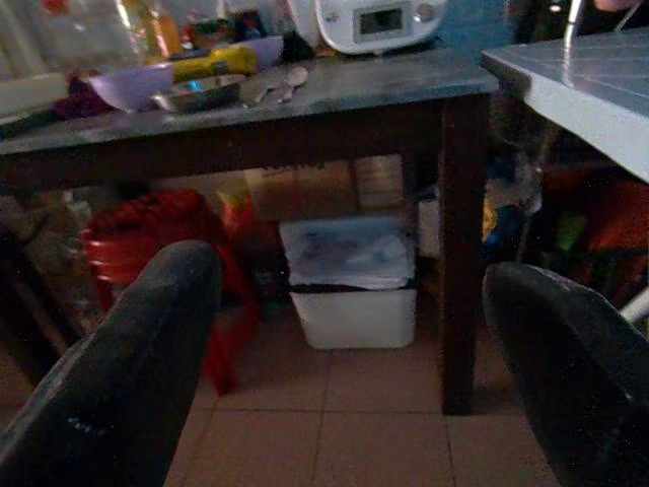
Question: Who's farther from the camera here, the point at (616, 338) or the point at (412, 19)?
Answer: The point at (412, 19)

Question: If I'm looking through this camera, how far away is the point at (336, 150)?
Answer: 60.5 centimeters

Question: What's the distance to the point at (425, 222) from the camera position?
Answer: 104.9 centimeters

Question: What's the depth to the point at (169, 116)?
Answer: 62.0 centimeters

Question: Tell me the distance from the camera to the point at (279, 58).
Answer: 101.7 centimeters

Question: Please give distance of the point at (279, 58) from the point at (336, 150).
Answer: 54.5 centimeters

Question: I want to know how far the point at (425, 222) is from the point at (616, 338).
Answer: 100.7 centimeters

